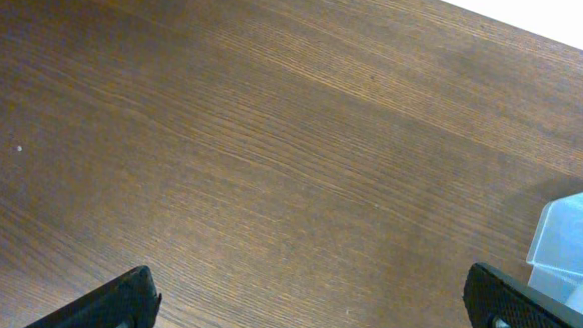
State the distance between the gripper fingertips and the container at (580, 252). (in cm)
33.3 cm.

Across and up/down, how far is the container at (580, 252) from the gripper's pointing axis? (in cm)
25.4 cm right and 13.5 cm down.

